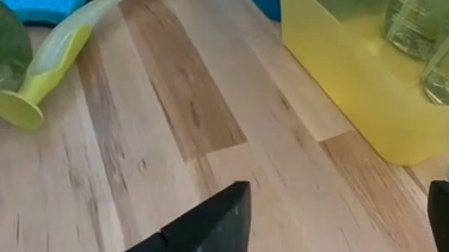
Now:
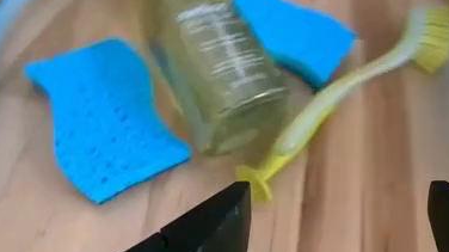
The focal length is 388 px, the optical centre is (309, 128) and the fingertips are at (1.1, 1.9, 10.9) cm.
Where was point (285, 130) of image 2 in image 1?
[37, 54]
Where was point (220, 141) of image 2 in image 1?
out of view
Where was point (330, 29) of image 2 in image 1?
out of view
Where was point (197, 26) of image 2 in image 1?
out of view
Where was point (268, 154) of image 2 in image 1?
[25, 79]
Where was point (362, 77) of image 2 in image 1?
out of view
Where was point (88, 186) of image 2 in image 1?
out of view
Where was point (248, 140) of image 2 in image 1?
[1, 80]
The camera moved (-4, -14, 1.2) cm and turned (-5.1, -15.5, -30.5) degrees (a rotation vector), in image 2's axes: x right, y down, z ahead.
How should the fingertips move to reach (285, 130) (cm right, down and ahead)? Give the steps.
Same point in image 1: (37, 54)
Lens distortion: small
Without the rotation = (37, 54) rotated by (5.1, 15.5, 30.5) degrees = (235, -62)
Parallax in y = -62 - 130 = -192 px
Pixels from centre = -62 - 128 = -190 px
Depth = (focal length * move down - pixels from centre * move ahead) / parallax = (388 * (-14) - (-190) * 1.2) / (-192) = (-5432 - (-228)) / (-192) = -5204 / (-192) = 27.1 cm
Right of the camera = (x - centre x) * depth / focal length = (285 - 309) * 27.1 / 388 = -1.7 cm
Down from the camera = (y - centre y) * depth / focal length = (130 - 128) * 27.1 / 388 = 0.1 cm
From the fingertips = (right, down, depth) - fingertips = (-1.7, 0.1, 27.1) - (1.1, 1.9, 10.9) = (-2.8, -1.8, 16.2) cm
Between the fingers? no
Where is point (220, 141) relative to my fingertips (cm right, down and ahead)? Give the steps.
Same point in image 1: out of view, so can't triangulate
Depth ~ 24.5 cm
Right of the camera = (x - centre x) * depth / focal length = (220 - 309) * 24.5 / 388 = -5.6 cm
Down from the camera = (y - centre y) * depth / focal length = (141 - 128) * 24.5 / 388 = 0.8 cm
From the fingertips = (right, down, depth) - fingertips = (-5.6, 0.8, 24.5) - (1.1, 1.9, 10.9) = (-6.7, -1.1, 13.6) cm
Between the fingers? no
